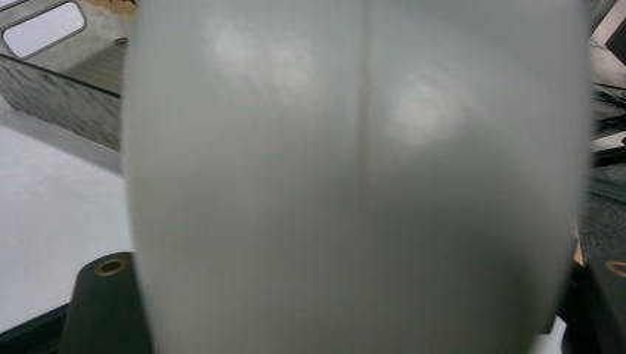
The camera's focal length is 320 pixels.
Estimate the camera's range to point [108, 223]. 23.8 centimeters.
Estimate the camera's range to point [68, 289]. 20.8 centimeters.
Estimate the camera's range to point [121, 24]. 39.5 centimeters.
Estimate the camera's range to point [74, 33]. 35.3 centimeters.
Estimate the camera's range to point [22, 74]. 24.7 centimeters.
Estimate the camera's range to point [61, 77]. 22.4 centimeters.
